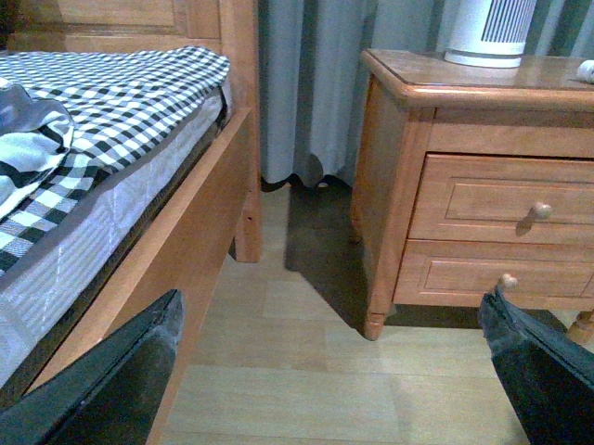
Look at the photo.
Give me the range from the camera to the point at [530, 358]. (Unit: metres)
Depth: 0.082 metres.
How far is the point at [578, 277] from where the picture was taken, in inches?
Around 24.5 inches.
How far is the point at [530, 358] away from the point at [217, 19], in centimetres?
Best guess: 73.2 centimetres.
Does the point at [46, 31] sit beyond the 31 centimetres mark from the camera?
Yep
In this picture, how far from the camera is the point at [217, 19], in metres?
Roughly 0.660 metres from the viewpoint.
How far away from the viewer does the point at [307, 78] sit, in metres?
1.033 metres.
